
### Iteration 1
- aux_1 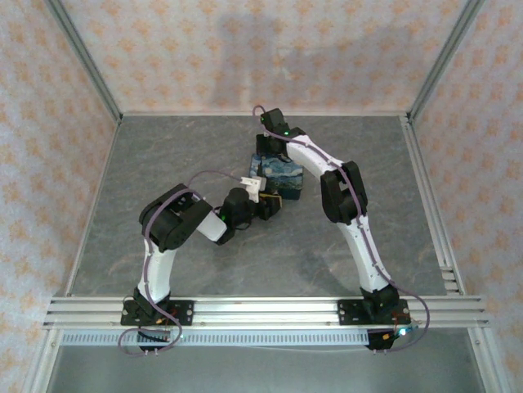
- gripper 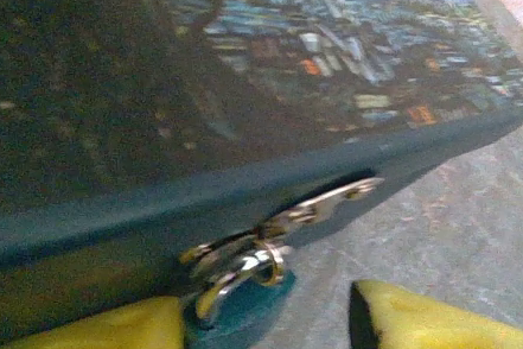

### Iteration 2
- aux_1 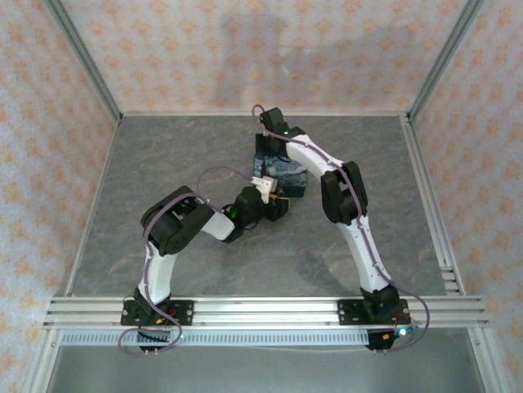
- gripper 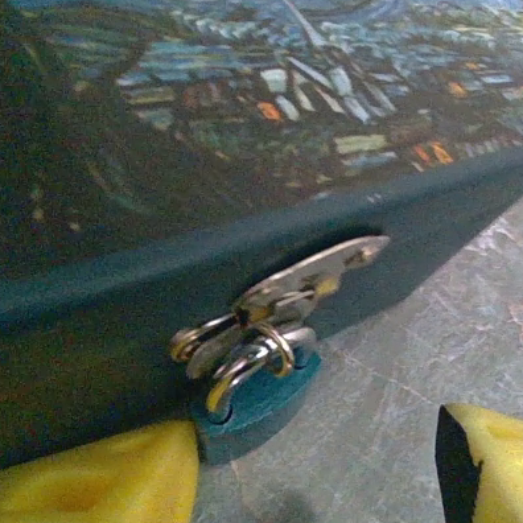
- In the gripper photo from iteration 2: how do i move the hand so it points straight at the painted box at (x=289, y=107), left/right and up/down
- left: 0.4 cm; up: 5.7 cm
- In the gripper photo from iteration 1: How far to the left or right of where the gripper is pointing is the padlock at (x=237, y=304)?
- left: 0.5 cm

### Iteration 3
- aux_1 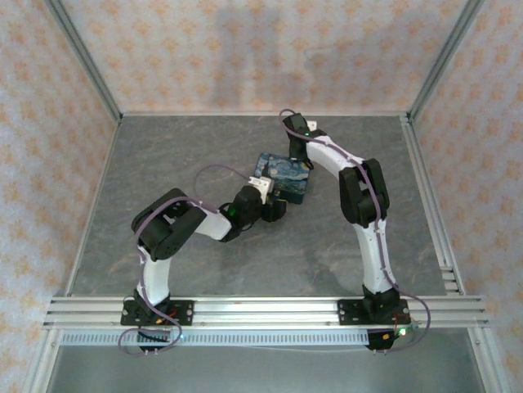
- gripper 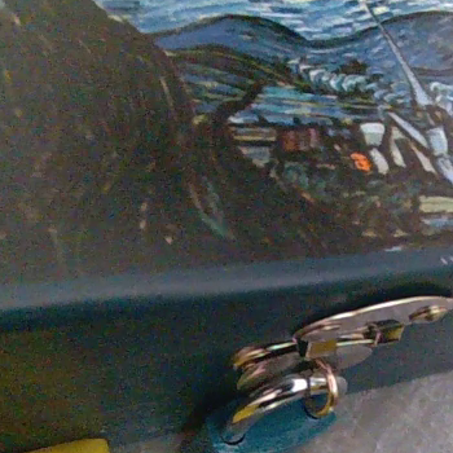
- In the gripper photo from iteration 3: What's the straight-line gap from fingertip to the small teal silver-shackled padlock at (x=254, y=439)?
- roughly 0.6 cm
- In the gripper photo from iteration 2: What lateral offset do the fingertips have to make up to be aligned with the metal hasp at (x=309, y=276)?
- left: 0.1 cm
